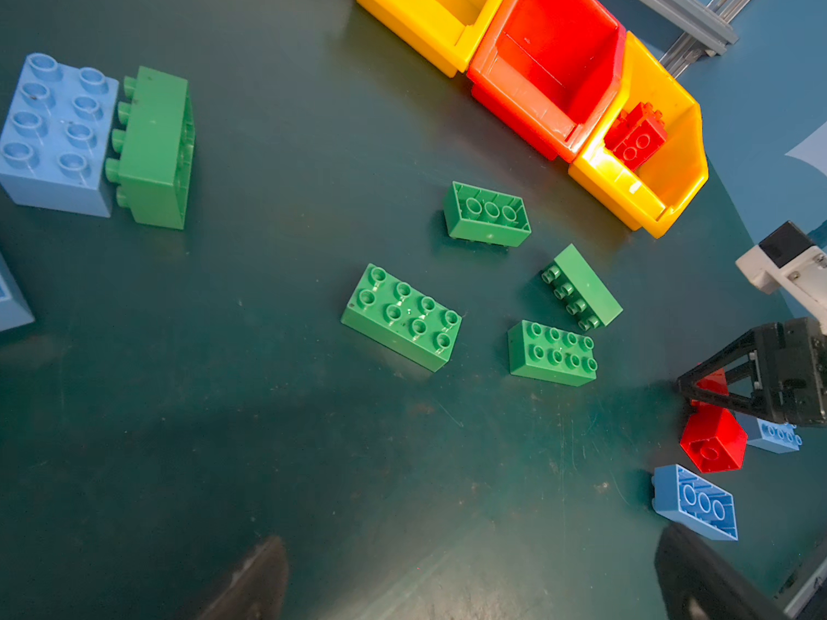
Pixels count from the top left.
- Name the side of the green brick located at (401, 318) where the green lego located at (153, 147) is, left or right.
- left
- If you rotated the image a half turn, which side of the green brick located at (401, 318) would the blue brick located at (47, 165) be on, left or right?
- right
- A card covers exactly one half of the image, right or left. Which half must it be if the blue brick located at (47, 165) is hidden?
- left
